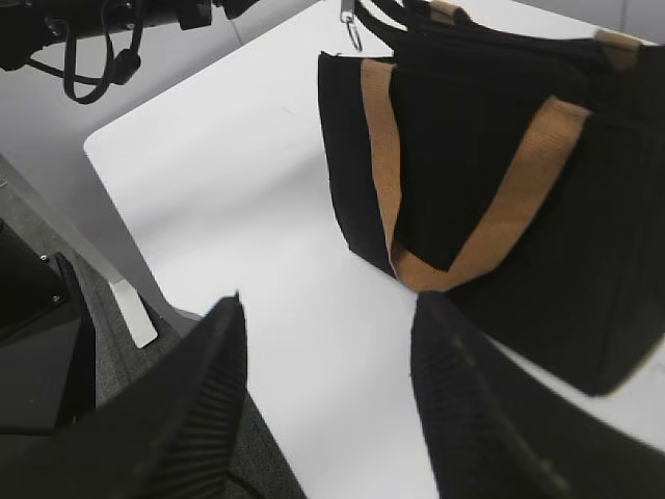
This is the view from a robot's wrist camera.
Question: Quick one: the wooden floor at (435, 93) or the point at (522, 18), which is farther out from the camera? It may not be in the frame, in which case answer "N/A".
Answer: N/A

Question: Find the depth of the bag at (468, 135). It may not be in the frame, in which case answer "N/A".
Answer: 29.5cm

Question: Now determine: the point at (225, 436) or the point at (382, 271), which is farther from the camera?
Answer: The point at (382, 271)

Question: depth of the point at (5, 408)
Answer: 45.3cm

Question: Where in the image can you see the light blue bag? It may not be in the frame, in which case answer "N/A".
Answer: N/A

